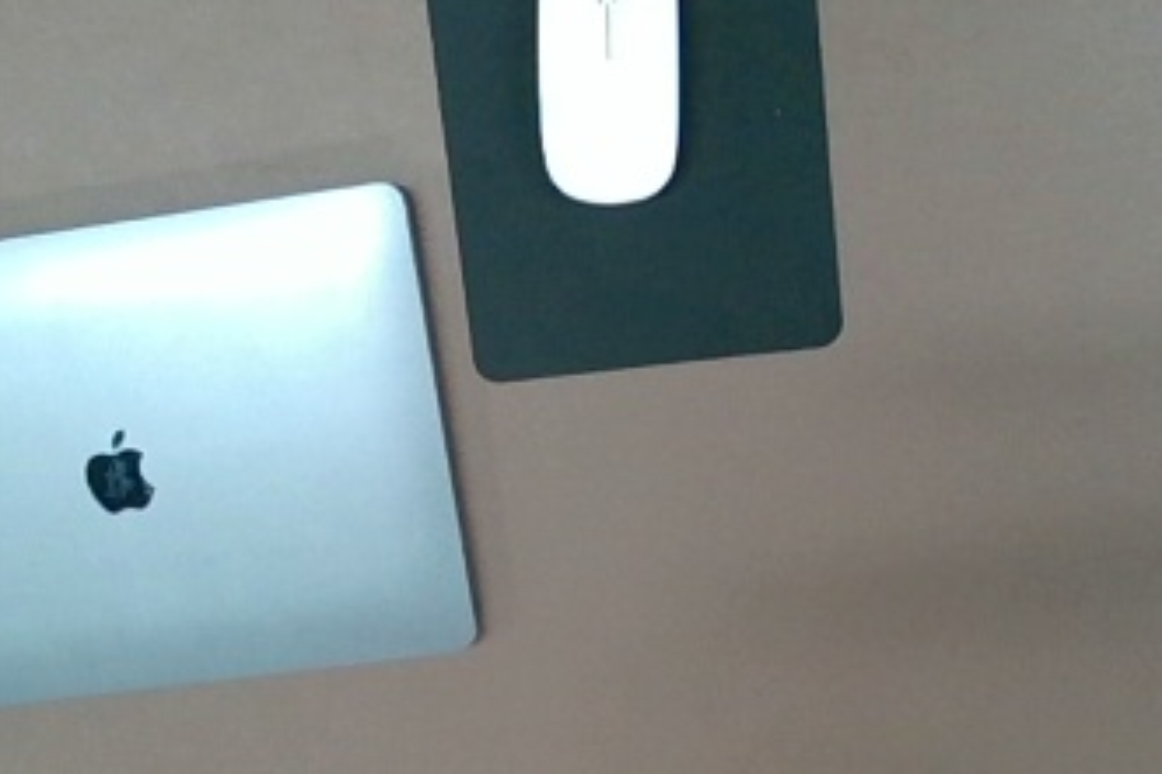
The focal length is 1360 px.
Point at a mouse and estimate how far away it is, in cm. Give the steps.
Location: (610, 12)
Edges: (537, 63), (677, 63)
Size in the image = 677 - 537 = 140 px
Real size ≈ 5.8 cm
Distance = focal length * real size / size in the image = 1360 * 5.8 / 140 = 56.3 cm
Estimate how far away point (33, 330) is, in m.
0.604
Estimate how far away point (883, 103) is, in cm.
58.0
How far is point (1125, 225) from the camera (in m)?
0.589
